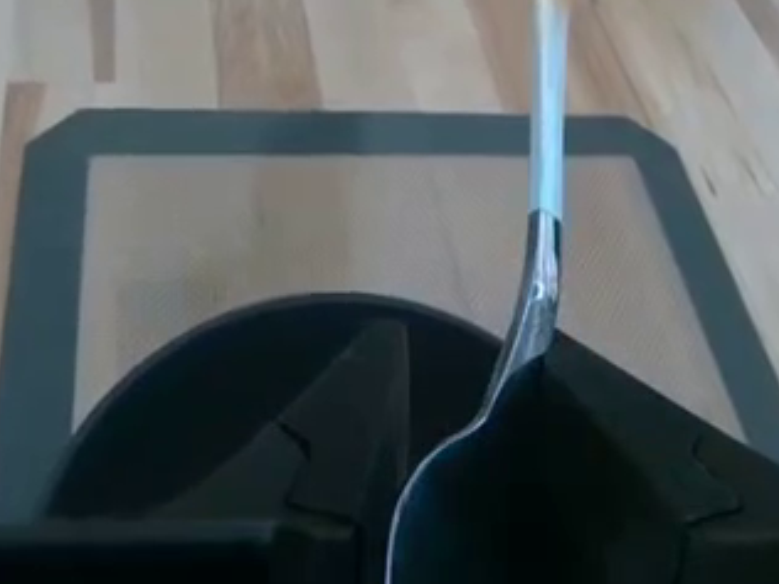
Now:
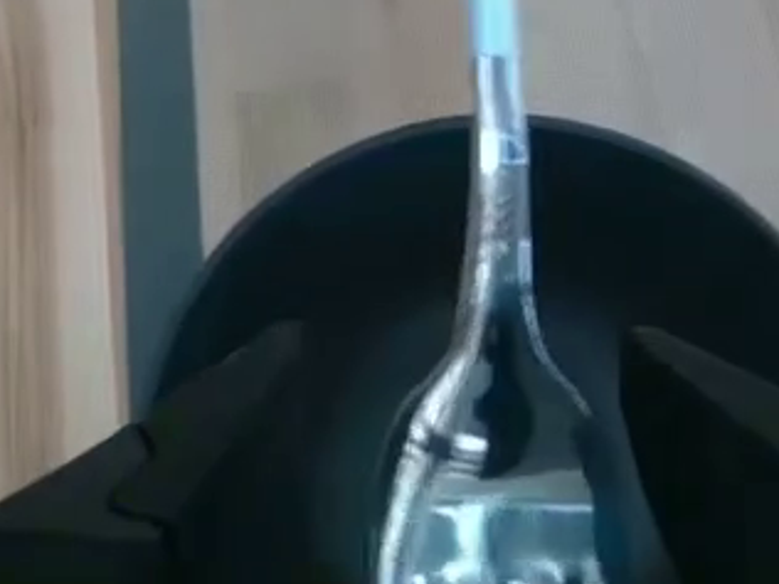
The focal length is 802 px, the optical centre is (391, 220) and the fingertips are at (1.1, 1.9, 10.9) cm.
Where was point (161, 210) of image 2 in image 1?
[36, 375]
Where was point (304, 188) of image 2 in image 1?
[206, 335]
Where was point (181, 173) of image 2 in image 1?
[60, 342]
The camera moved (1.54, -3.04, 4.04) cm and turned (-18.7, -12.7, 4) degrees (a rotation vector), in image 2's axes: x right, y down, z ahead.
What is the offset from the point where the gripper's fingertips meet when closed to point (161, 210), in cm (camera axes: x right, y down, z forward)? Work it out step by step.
Same point in image 1: (36, 375)
Lens distortion: small
Without the rotation = (36, 375) rotated by (18.7, 12.7, -4) degrees = (238, 125)
Disparity in y = 125 - 210 = -85 px
Pixels from centre = 125 - 220 = -95 px
Depth = (focal length * move down - pixels from centre * move ahead) / disparity = (802 * (-3.04) - (-95) * 4.04) / (-85) = (-2438.08 - (-383.8)) / (-85) = -2054.28 / (-85) = 24.2 cm
Right of the camera = (x - centre x) * depth / focal length = (161 - 391) * 24.2 / 802 = -6.9 cm
Down from the camera = (y - centre y) * depth / focal length = (210 - 220) * 24.2 / 802 = -0.3 cm
Offset = (right, down, depth) - fingertips = (-6.9, -0.3, 24.2) - (1.1, 1.9, 10.9) = (-8.0, -2.2, 13.3) cm
Between the fingers? no
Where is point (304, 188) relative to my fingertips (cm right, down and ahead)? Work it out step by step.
Same point in image 1: (206, 335)
Lens distortion: small
Without the rotation = (206, 335) rotated by (18.7, 12.7, -4) degrees = (387, 77)
Disparity in y = 77 - 188 = -111 px
Pixels from centre = 77 - 220 = -143 px
Depth = (focal length * move down - pixels from centre * move ahead) / disparity = (802 * (-3.04) - (-143) * 4.04) / (-111) = (-2438.08 - (-577.72)) / (-111) = -1860.36 / (-111) = 16.8 cm
Right of the camera = (x - centre x) * depth / focal length = (304 - 391) * 16.8 / 802 = -1.8 cm
Down from the camera = (y - centre y) * depth / focal length = (188 - 220) * 16.8 / 802 = -0.7 cm
Offset = (right, down, depth) - fingertips = (-1.8, -0.7, 16.8) - (1.1, 1.9, 10.9) = (-2.9, -2.6, 5.9) cm
Between the fingers? no
